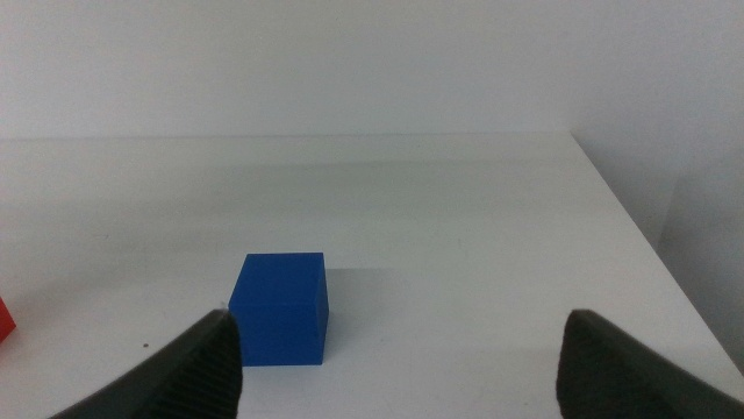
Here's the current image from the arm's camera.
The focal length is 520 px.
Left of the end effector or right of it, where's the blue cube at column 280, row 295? left
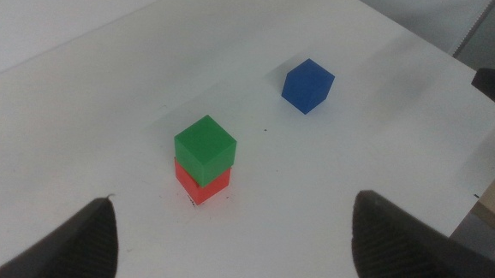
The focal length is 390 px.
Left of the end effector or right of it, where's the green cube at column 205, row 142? left
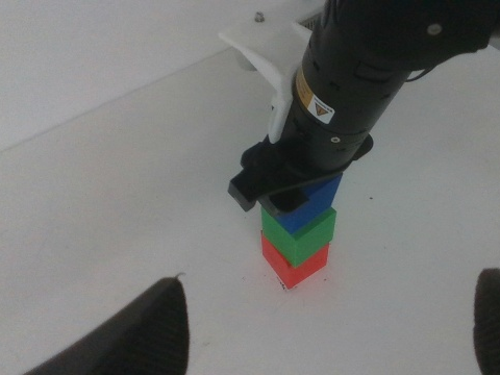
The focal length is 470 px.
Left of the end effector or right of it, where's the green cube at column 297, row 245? left
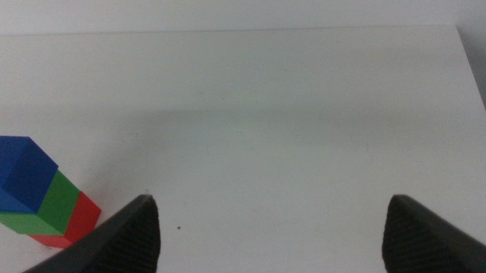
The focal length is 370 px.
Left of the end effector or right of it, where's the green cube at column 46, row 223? left
